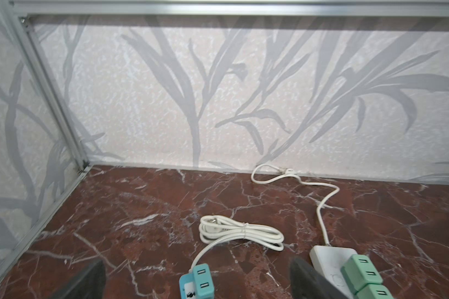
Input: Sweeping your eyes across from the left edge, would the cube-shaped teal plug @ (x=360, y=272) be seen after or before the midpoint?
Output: After
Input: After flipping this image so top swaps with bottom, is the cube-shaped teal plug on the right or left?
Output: Right
